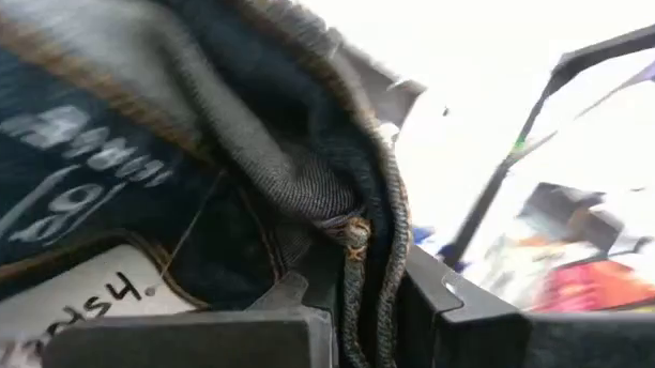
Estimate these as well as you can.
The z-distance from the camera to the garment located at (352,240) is 0.083 m.
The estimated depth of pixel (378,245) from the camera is 0.087 m.
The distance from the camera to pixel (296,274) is 0.074 m.
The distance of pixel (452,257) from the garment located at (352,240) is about 0.652 m.
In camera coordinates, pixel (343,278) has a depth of 0.079 m.
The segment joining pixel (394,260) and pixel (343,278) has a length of 0.013 m.
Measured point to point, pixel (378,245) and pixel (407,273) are 0.012 m apart.
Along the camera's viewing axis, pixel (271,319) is 0.035 m out.
